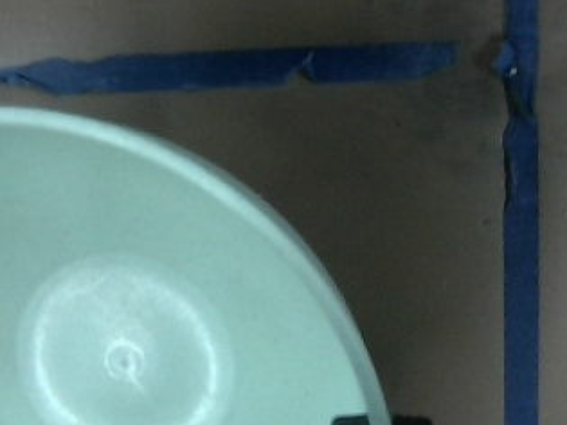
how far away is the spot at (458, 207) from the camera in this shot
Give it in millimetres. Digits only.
231
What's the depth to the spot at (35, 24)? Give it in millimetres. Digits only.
222
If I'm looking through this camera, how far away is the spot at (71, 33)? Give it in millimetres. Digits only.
223
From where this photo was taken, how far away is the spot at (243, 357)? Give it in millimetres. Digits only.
203
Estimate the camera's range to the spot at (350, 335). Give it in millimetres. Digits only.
155
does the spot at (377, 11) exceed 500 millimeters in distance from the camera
no
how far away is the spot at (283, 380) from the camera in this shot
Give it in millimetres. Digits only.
194
